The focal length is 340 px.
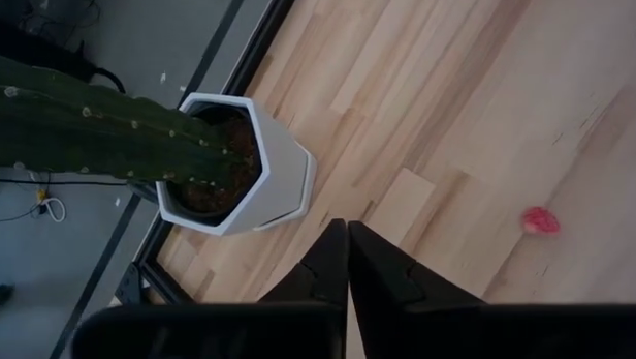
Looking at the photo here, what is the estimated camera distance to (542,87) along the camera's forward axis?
33.4 cm

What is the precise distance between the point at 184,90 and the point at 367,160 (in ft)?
4.998

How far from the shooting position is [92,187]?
1849 millimetres

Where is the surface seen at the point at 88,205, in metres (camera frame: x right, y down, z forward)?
(-1.287, 0.144, 1.843)

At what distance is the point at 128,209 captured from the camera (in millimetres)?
1715

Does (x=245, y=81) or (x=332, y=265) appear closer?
(x=332, y=265)

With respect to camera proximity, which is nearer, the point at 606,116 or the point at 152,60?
the point at 606,116

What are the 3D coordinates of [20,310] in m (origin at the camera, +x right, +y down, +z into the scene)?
(-1.791, 0.788, 1.972)

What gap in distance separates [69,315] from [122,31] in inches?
63.83

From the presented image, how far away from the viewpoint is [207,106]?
32.8cm

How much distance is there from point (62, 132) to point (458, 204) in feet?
1.114

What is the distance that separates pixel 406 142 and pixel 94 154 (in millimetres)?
298

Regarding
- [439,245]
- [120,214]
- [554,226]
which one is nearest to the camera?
[554,226]

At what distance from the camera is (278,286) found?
0.065 meters

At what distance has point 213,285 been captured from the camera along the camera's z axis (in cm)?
46.0

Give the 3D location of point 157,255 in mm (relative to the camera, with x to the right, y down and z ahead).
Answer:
(-245, 115, 505)

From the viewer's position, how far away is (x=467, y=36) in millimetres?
369

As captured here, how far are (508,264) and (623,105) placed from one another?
0.588ft

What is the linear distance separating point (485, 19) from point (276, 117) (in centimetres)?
27.2

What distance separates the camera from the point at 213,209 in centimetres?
31.9

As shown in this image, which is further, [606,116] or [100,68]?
[100,68]

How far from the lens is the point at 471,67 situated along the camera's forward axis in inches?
14.30

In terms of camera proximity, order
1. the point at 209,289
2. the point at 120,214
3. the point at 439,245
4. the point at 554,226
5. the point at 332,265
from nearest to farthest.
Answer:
the point at 332,265
the point at 554,226
the point at 439,245
the point at 209,289
the point at 120,214
